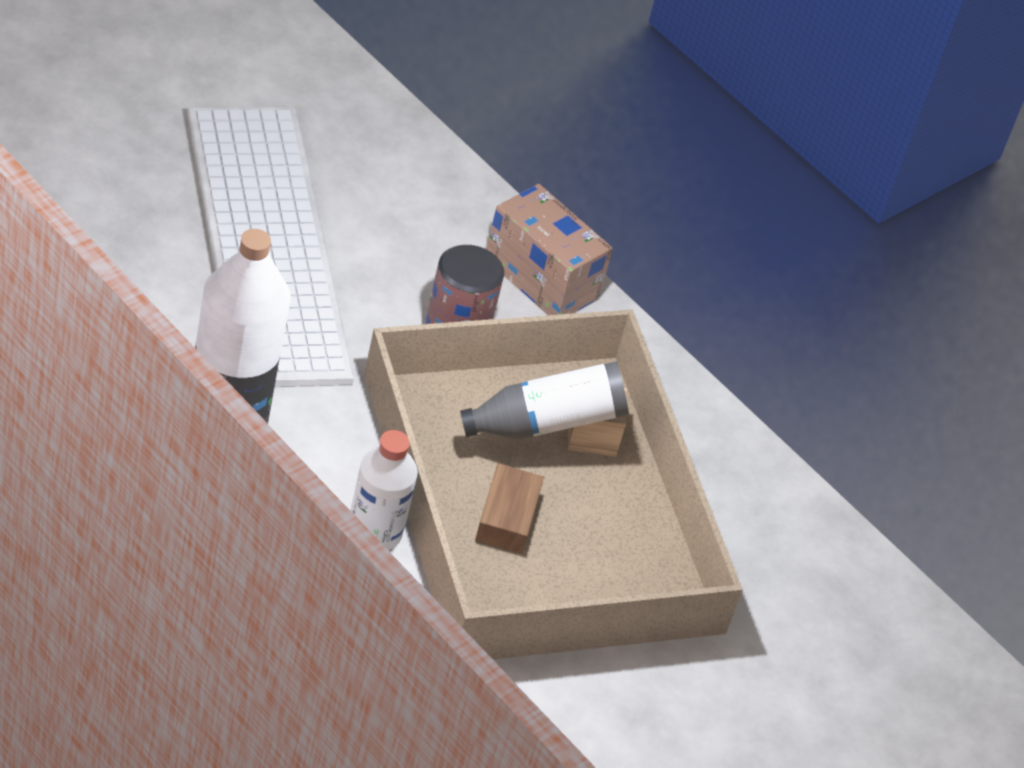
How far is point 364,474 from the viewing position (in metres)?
3.052

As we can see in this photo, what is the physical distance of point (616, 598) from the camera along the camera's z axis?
303.4cm

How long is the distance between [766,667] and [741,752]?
0.117m

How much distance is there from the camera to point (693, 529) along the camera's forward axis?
125.00 inches

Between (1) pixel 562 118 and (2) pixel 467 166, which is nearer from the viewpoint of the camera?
(2) pixel 467 166

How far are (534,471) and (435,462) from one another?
0.357ft

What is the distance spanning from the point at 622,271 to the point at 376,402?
1184mm

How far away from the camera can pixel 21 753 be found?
312.6cm

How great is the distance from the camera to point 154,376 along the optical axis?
2561mm

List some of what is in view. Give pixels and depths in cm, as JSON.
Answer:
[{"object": "keyboard", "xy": [281, 202], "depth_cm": 342.0}, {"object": "bottle", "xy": [550, 404], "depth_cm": 316.9}]

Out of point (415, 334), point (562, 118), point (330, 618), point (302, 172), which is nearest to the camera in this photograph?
point (330, 618)

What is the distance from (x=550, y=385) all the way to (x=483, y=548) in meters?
0.189

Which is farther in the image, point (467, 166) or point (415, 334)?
point (467, 166)

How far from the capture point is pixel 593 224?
4.427 meters

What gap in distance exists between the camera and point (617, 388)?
316.9cm

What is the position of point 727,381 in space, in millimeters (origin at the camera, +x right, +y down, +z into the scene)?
(308, -4, 4256)

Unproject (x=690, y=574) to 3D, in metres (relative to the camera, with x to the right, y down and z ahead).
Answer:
(0.190, 0.203, 3.169)

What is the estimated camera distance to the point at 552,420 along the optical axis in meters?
3.175
